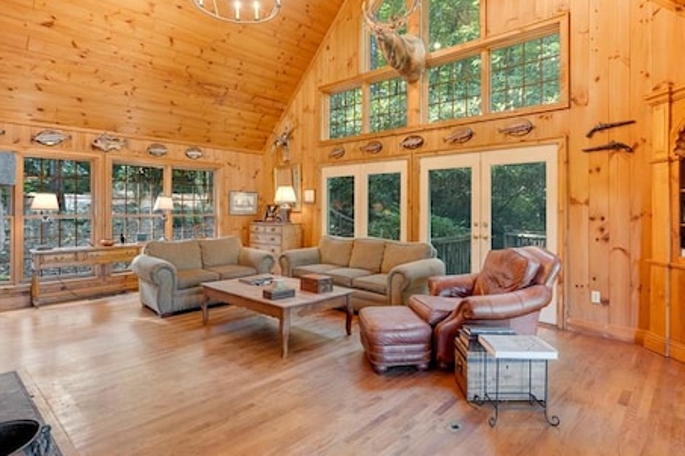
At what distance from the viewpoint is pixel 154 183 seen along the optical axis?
680 centimetres

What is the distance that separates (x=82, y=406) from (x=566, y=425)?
117 inches

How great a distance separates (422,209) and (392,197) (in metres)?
0.57

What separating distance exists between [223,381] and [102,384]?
84 centimetres

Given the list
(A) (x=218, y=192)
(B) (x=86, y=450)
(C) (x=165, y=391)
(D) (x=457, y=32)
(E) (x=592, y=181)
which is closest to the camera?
(B) (x=86, y=450)

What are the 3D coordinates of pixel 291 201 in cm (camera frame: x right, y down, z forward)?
(-81, -44, 668)

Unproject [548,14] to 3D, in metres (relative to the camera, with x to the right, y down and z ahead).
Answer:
(2.24, -2.33, 4.34)

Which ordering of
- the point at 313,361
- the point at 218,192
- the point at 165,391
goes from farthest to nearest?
the point at 218,192
the point at 313,361
the point at 165,391

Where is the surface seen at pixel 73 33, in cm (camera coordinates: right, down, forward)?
(-306, -223, 479)

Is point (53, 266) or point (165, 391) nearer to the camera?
point (165, 391)

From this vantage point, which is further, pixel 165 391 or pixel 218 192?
pixel 218 192

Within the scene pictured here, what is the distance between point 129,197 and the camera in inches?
257

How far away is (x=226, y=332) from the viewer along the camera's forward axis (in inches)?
167

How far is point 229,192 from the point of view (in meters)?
7.47

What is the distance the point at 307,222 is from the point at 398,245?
232 cm

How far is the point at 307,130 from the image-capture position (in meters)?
7.06

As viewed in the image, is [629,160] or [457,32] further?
[457,32]

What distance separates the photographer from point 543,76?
4.51 metres

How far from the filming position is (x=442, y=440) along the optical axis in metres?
2.31

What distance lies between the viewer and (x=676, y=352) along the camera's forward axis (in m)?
3.38

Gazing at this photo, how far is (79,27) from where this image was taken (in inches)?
188

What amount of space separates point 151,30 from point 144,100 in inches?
42.4

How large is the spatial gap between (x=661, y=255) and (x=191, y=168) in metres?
6.52
